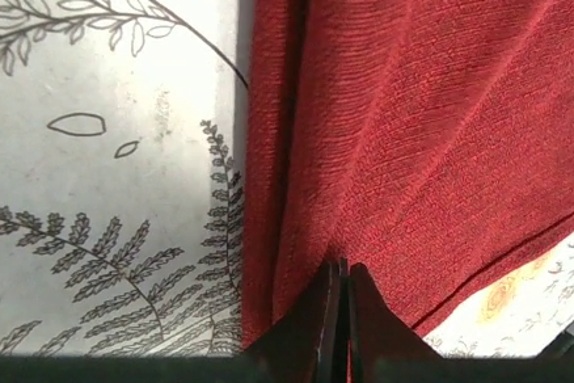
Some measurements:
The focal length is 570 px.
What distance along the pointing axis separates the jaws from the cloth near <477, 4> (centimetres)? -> about 4.5 centimetres
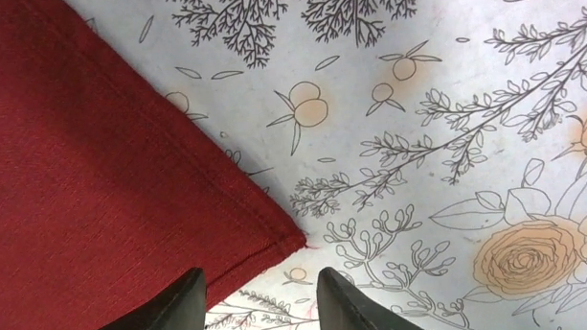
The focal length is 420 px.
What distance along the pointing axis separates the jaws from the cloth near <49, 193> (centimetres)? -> about 3.0 centimetres
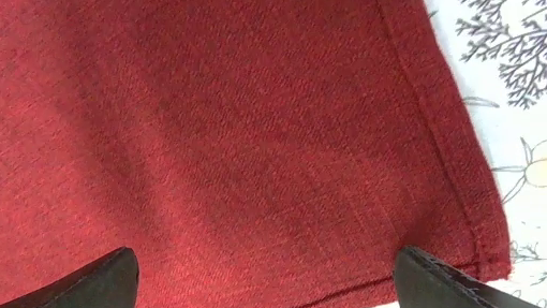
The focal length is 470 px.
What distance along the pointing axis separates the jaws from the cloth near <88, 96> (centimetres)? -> about 3.2 centimetres
